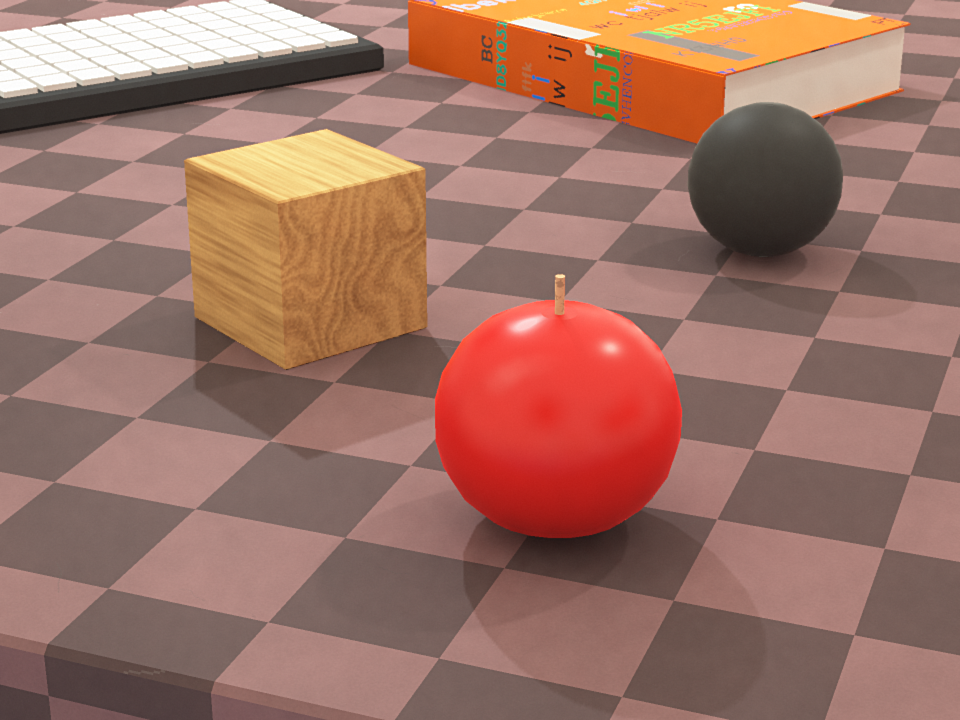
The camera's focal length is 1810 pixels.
Query: Does the block seen at (307, 245) lie farther from the camera than the surface at (445, 445)?
Result: yes
Query: the book seen at (662, 55) vs the surface at (419, 420), which is further away
Result: book seen at (662, 55)
Query: Pick the farther one: the surface at (737, 584) or the ball seen at (765, 179).
Result: ball seen at (765, 179)
Query: How far from the camera would you say the surface at (859, 385) is (meters)?
Result: 0.568
Query: For this image, is the surface at (748, 87) less than 2 m away from the camera?
Result: yes
Query: Now find how far the surface at (445, 445) is from the surface at (748, 87). (Unit: meters)
Result: 0.390
Query: Depth reading at the surface at (198, 95) (meters)?
Result: 0.868
Query: What distance separates the surface at (349, 469) from the camera (meters)?
Result: 0.515
